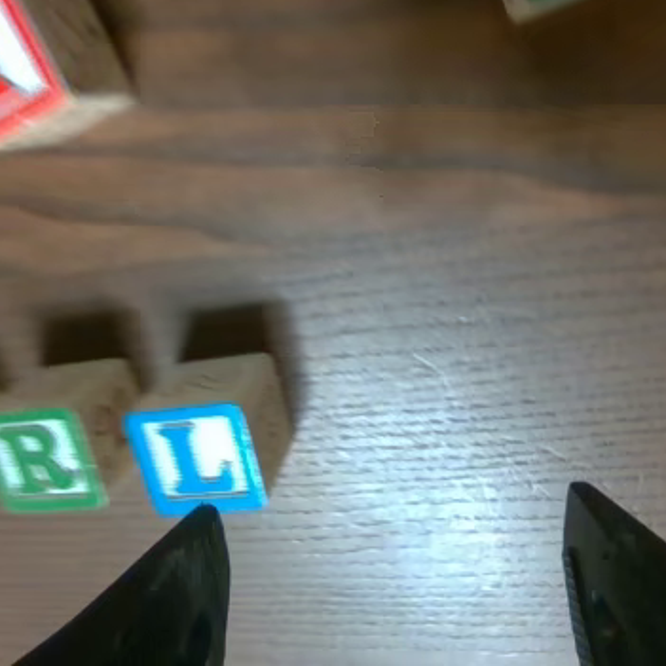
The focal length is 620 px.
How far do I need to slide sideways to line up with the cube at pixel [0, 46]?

3 in to the left

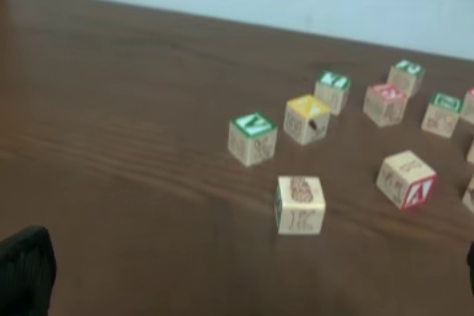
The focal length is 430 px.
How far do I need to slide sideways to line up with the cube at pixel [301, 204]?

1 in to the right

